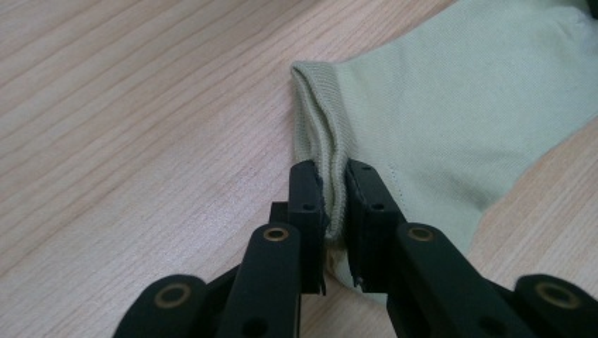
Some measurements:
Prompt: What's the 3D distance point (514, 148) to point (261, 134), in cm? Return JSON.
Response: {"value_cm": 9.8}

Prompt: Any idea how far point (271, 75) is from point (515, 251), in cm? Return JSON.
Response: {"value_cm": 12.3}

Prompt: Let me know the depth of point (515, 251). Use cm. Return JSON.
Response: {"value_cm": 12.1}

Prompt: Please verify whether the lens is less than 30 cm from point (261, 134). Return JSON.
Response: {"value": true}

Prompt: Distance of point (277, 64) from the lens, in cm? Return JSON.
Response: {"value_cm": 13.5}

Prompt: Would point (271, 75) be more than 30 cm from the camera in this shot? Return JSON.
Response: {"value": false}

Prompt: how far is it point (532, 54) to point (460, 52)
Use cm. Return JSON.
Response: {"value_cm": 3.3}

